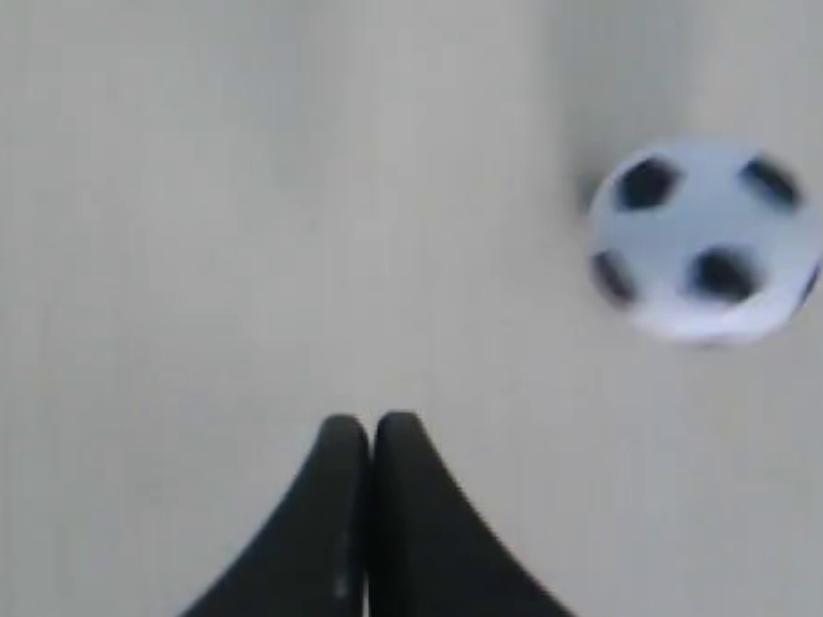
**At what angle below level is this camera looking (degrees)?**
64

